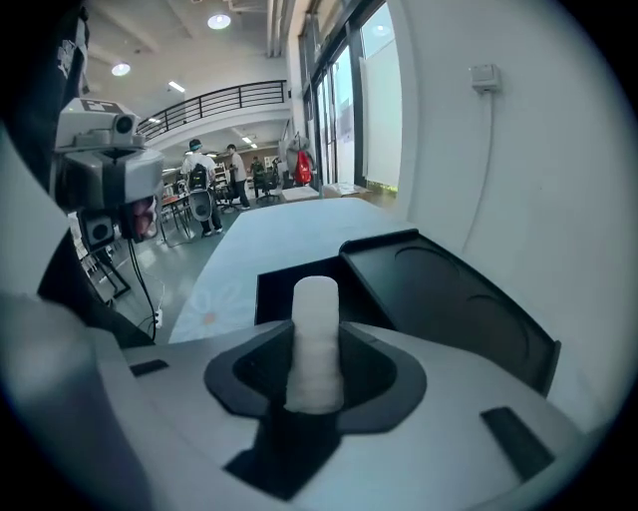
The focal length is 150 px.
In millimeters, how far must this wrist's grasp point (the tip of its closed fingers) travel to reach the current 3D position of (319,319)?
9

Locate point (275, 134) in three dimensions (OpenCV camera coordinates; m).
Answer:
(-1.332, -3.584, 3.865)

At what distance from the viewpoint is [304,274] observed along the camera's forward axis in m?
0.201

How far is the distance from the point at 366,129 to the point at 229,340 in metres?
1.758

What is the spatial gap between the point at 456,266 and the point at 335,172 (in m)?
2.271

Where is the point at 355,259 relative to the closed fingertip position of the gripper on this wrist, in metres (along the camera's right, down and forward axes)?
(0.052, -0.041, 0.075)

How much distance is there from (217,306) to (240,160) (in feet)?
12.113

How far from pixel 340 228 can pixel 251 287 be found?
11.53 inches

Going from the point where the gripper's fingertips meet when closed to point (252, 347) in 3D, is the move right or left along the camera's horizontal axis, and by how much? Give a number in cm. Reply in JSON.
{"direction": "left", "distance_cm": 2.5}

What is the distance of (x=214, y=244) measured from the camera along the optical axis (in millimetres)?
2059

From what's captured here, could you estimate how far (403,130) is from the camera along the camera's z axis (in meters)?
0.496

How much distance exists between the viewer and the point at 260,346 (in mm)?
66

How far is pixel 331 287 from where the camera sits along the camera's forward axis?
112mm

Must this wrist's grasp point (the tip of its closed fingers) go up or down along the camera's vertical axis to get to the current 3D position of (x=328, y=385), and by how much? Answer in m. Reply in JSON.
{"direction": "down", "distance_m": 0.037}

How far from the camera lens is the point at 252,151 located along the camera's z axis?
3.987m

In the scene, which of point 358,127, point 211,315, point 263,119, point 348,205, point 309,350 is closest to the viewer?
point 309,350

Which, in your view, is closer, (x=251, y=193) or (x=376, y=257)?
(x=376, y=257)

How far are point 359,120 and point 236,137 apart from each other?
179.01 inches

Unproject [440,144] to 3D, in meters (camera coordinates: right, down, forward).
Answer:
(0.436, -0.382, 0.383)

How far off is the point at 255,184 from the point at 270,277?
4.400 metres

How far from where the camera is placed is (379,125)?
1038 millimetres

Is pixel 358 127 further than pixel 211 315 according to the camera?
Yes

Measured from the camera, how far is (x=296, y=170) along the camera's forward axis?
260.2cm

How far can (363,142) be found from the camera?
1.288 meters

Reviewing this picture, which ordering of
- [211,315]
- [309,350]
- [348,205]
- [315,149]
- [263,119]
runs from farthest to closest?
[263,119]
[315,149]
[348,205]
[211,315]
[309,350]

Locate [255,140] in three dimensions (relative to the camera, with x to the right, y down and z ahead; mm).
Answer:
(-1983, -3461, 3896)

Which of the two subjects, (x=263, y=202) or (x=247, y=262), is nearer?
(x=247, y=262)
